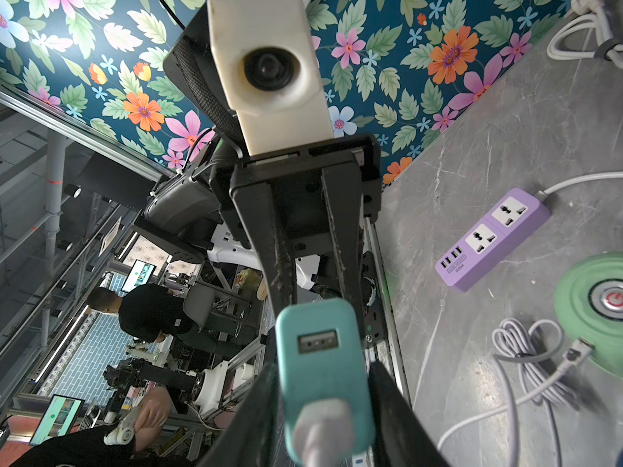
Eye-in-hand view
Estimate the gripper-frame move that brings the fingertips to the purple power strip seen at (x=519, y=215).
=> Right by 10.7 inches; down by 2.2 inches; forward by 10.3 inches.
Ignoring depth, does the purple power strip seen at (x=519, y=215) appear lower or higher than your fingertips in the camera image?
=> Higher.
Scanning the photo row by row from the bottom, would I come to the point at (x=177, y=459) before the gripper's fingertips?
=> Yes.
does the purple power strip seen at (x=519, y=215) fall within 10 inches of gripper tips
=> No.
